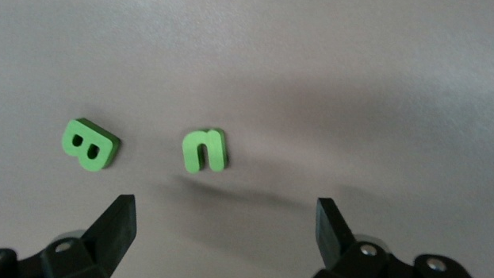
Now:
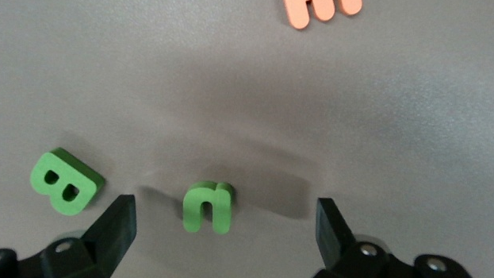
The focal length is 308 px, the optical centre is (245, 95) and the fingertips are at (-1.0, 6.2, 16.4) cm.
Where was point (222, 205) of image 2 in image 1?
[215, 145]
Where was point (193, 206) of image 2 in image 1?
[191, 148]
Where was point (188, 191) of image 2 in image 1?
[185, 136]
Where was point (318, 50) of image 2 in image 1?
[275, 0]
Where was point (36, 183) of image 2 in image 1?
[66, 146]
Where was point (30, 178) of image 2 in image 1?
[61, 143]
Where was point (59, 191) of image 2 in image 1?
[85, 151]
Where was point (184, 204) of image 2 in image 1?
[183, 147]
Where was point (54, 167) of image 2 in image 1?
[78, 132]
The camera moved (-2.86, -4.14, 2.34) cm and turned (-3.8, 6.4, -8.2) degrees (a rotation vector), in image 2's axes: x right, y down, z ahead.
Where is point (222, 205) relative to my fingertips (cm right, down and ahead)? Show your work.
Same point in image 1: (215, 145)
Lens distortion: small
Without the rotation = (215, 145) rotated by (3.8, -6.4, 8.2) degrees = (175, 118)
Parallax in y = 118 - 205 = -87 px
Pixels from centre = 118 - 95 = 23 px
Depth = (focal length * move down - pixels from centre * move ahead) / parallax = (308 * (-4.14) - 23 * 2.34) / (-87) = (-1275.12 - 53.82) / (-87) = -1328.94 / (-87) = 15.3 cm
Right of the camera = (x - centre x) * depth / focal length = (222 - 245) * 15.3 / 308 = -1.1 cm
Down from the camera = (y - centre y) * depth / focal length = (205 - 95) * 15.3 / 308 = 5.5 cm
From the fingertips = (right, down, depth) - fingertips = (-1.1, 5.5, 15.3) - (-1.0, 6.2, 16.4) = (-0.1, -0.7, -1.1) cm
Would the fingertips close on that exact spot? yes
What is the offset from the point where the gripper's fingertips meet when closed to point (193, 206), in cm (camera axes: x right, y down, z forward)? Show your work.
Same point in image 1: (191, 148)
Lens distortion: small
Without the rotation = (191, 148) rotated by (3.8, -6.4, 8.2) degrees = (150, 118)
Parallax in y = 118 - 206 = -88 px
Pixels from centre = 118 - 95 = 23 px
Depth = (focal length * move down - pixels from centre * move ahead) / parallax = (308 * (-4.14) - 23 * 2.34) / (-88) = (-1275.12 - 53.82) / (-88) = -1328.94 / (-88) = 15.1 cm
Right of the camera = (x - centre x) * depth / focal length = (193 - 245) * 15.1 / 308 = -2.5 cm
Down from the camera = (y - centre y) * depth / focal length = (206 - 95) * 15.1 / 308 = 5.4 cm
From the fingertips = (right, down, depth) - fingertips = (-2.5, 5.4, 15.1) - (-1.0, 6.2, 16.4) = (-1.5, -0.8, -1.3) cm
Would the fingertips close on that exact spot? yes
